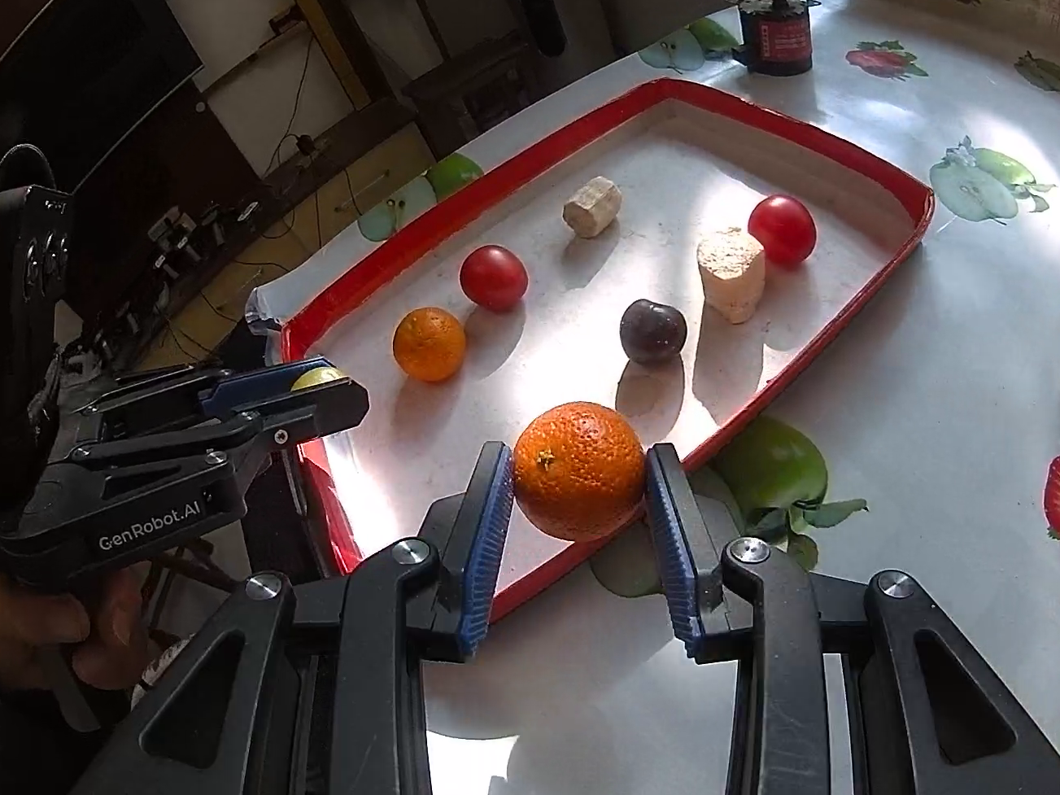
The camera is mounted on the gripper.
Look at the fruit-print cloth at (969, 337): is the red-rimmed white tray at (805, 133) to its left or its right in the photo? left
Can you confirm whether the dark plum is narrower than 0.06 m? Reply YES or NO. YES
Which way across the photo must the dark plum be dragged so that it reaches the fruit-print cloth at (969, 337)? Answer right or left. right
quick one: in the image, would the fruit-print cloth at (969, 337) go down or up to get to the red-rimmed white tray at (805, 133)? up
